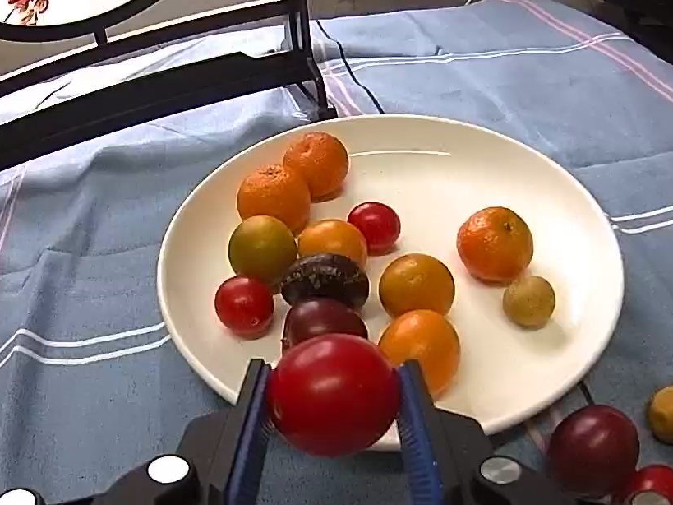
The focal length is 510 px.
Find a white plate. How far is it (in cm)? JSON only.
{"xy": [437, 171], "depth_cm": 34.8}
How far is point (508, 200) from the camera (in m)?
0.321
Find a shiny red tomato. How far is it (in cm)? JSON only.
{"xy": [378, 224], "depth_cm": 28.6}
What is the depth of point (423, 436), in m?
0.090
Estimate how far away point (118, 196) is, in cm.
37.6
